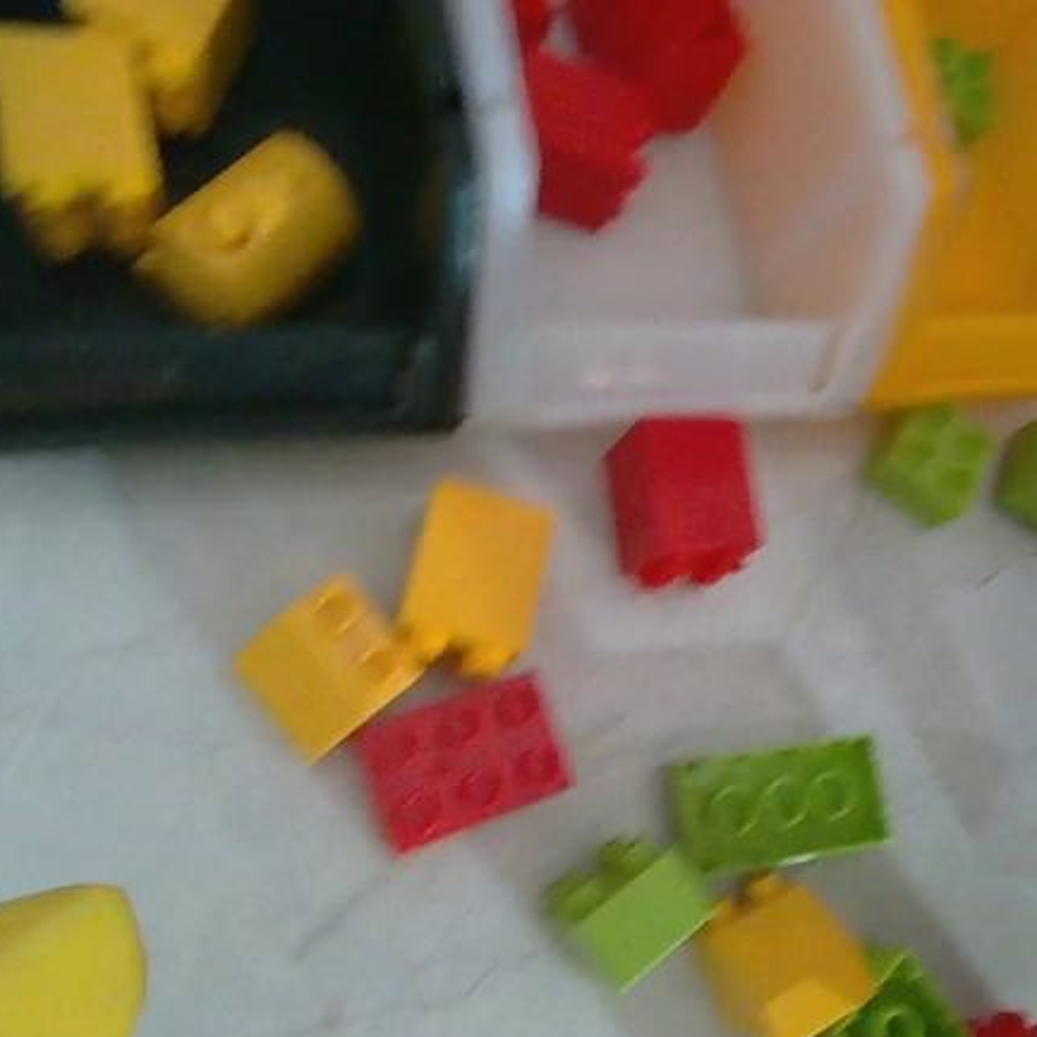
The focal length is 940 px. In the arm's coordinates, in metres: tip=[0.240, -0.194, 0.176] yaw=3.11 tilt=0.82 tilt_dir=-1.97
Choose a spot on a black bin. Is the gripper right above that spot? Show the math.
Black bin: pixel (17, 348)
Spot straight below the gripper: (376, 895)
Gap right in the picture ≈ -0.087 m
Gap up in the picture ≈ 0.109 m
Picture right, in the arm's axes = (cos(yaw), sin(yaw)) = (cos(3.11), sin(3.11)) = (-1.000, 0.032)
Picture up, in the arm's axes = (-sin(yaw), cos(yaw)) = (-0.032, -1.000)
Move = gap right * picture right + gap up * picture up = -0.087 * (-1.000, 0.032) + 0.109 * (-0.032, -1.000) = (0.084, -0.112) m
Target = tip + move = (0.240, -0.194) + (0.084, -0.112) = (0.324, -0.306) m
Length of the move = sqrt(0.084^2 + (-0.112)^2) = 0.140 m
Lined up (within 0.02 m)? 0.140 >= 0.02, so no
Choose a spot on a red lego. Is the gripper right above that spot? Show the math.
Red lego: pixel (453, 765)
Spot straight below the gripper: (376, 895)
Gap right in the picture ≈ 0.014 m
Gap up in the picture ≈ 0.030 m
Picture right, in the arm's axes = (cos(yaw), sin(yaw)) = (cos(3.11), sin(3.11)) = (-1.000, 0.032)
Picture up, in the arm's axes = (-sin(yaw), cos(yaw)) = (-0.032, -1.000)
Move = gap right * picture right + gap up * picture up = 0.014 * (-1.000, 0.032) + 0.030 * (-0.032, -1.000) = (-0.015, -0.030) m
Target = tip + move = (0.240, -0.194) + (-0.015, -0.030) = (0.225, -0.224) m
Length of the move = sqrt((-0.015)^2 + (-0.030)^2) = 0.034 m
Lined up (within 0.02 m)? 0.034 >= 0.02, so no
